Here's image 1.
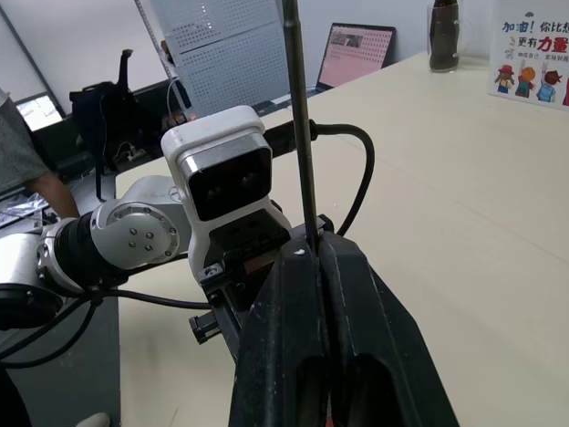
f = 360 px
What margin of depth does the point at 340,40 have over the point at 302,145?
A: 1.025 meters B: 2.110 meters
A: 1.025 meters
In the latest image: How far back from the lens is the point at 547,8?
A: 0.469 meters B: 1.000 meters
A: 0.469 meters
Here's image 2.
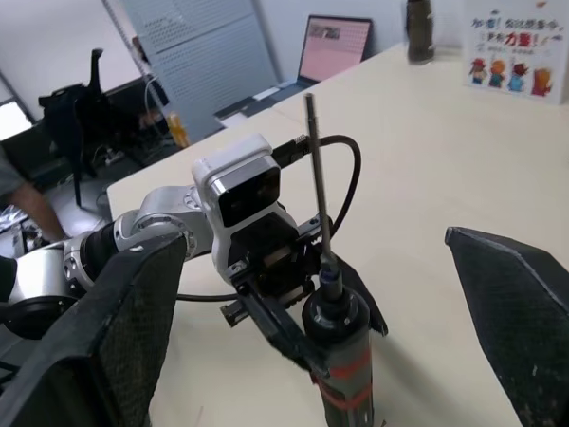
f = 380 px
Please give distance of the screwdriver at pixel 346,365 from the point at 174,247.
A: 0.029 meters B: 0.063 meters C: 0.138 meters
C: 0.138 meters
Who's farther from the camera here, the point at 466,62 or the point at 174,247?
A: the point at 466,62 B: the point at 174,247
A: the point at 466,62
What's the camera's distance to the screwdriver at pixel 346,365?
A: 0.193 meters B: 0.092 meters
A: 0.193 meters
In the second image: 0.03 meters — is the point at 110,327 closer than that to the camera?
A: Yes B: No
B: No
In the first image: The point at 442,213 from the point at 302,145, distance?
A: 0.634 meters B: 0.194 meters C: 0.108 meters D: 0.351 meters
D: 0.351 meters
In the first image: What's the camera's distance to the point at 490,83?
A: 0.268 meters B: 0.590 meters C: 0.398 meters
B: 0.590 meters
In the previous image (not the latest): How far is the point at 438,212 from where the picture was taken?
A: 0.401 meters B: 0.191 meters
A: 0.401 meters
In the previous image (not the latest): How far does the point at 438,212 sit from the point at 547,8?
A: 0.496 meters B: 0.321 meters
B: 0.321 meters
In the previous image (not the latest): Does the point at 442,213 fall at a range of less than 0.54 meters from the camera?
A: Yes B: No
A: Yes
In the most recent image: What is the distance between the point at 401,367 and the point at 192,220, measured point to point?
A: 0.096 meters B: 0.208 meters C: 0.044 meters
B: 0.208 meters
